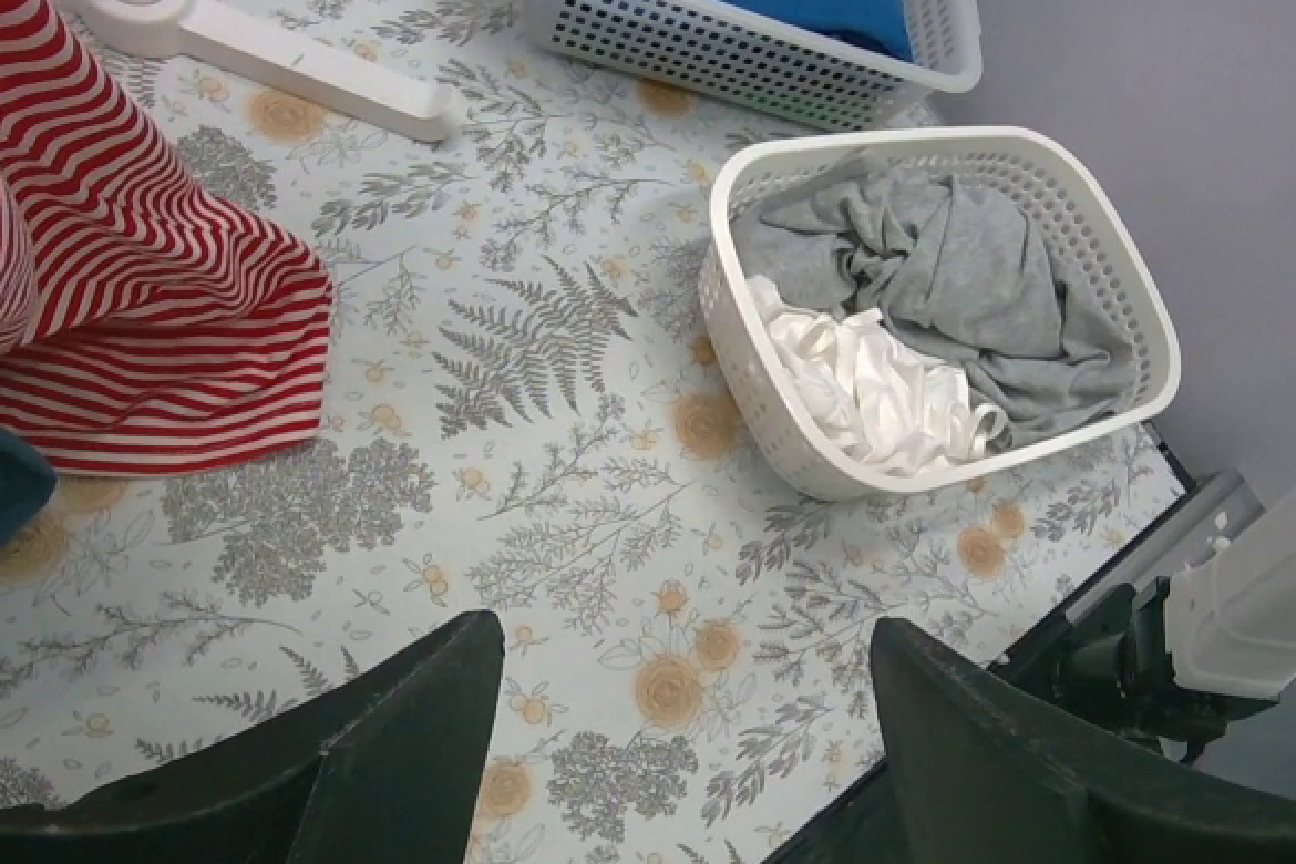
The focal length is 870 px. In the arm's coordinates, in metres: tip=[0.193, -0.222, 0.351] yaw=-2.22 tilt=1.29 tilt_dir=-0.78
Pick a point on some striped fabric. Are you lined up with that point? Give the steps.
Striped fabric: pixel (165, 320)
Going straight down, the gripper lands at: (420, 795)
Error right in the image ≈ -0.151 m
Error up in the image ≈ 0.208 m
Image right, in the arm's axes = (cos(yaw), sin(yaw)) = (cos(-2.22), sin(-2.22)) = (-0.605, -0.797)
Image up, in the arm's axes = (-sin(yaw), cos(yaw)) = (0.797, -0.605)
Move = error right × image right + error up × image up = -0.151 × (-0.605, -0.797) + 0.208 × (0.797, -0.605) = (0.257, -0.005) m
New position = tip + move = (0.193, -0.222) + (0.257, -0.005) = (0.450, -0.227) m
Length of the move = √(0.257² + (-0.005)²) = 0.257 m
Lined up (within 0.02 m)? 0.257 ≥ 0.02, so no
